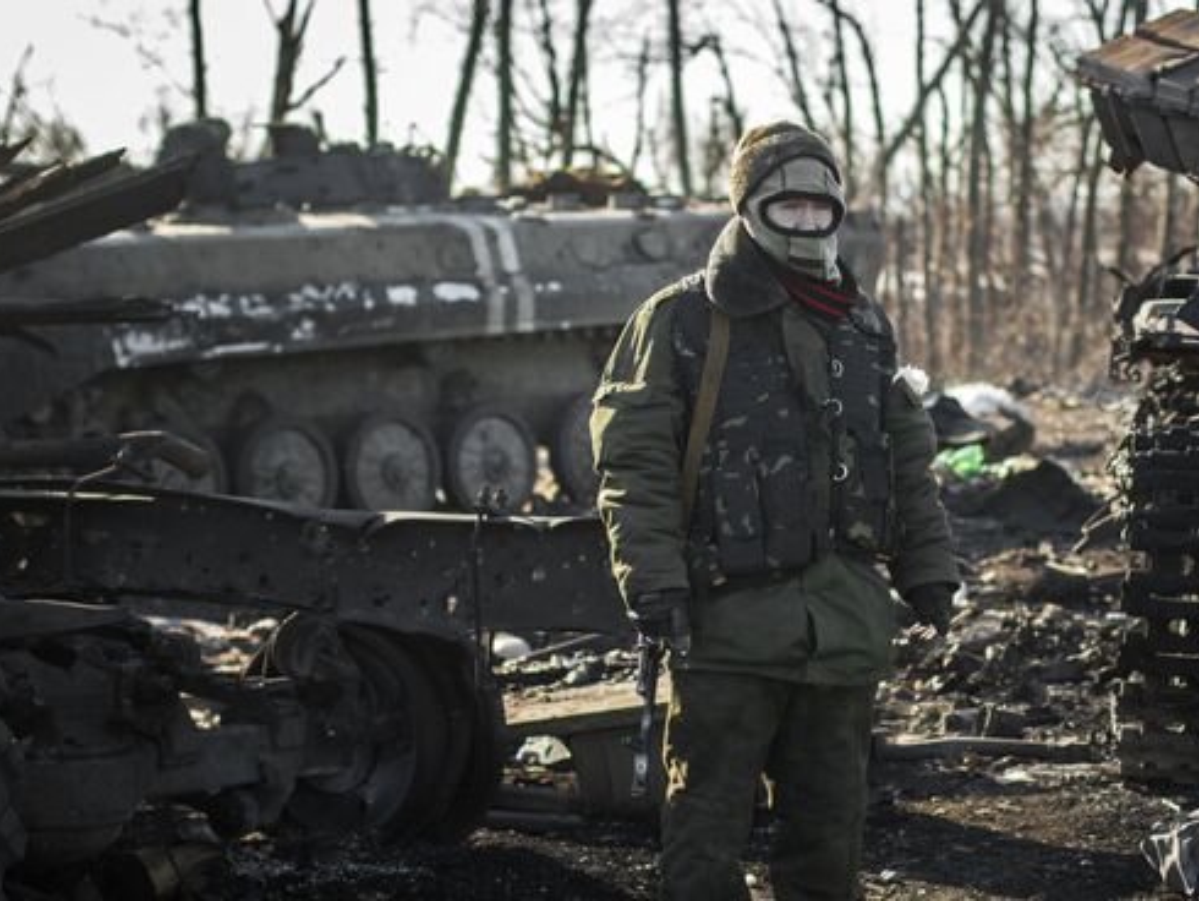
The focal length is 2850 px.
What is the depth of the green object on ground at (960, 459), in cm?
1785.2
